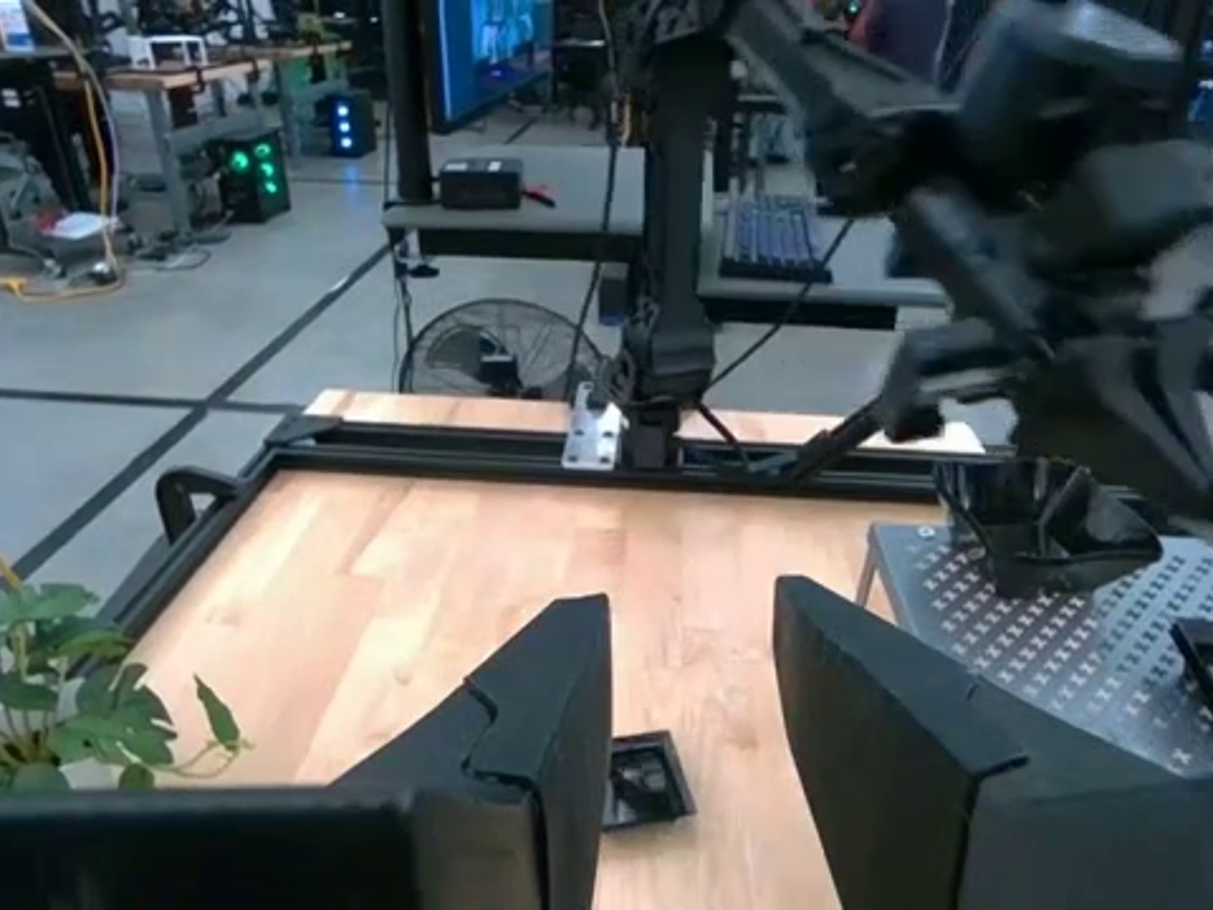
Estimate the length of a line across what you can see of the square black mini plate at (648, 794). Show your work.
Real span ~ 5.4 cm
Edge pixels: (634, 737), (649, 822)
Span in pixels = sqrt((649 - 634)**2 + (822 - 737)**2) = 86 px
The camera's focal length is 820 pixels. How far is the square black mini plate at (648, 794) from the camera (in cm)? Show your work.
Depth = focal length * real span / span in pixels = 820 * 5.4 / 86 = 51.5 cm
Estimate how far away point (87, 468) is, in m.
2.403
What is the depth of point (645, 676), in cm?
57.4
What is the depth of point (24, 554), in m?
2.033
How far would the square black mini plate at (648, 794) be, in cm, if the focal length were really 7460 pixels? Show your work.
Depth = focal length * real span / span in pixels = 7460 * 5.4 / 86 = 468.4 cm
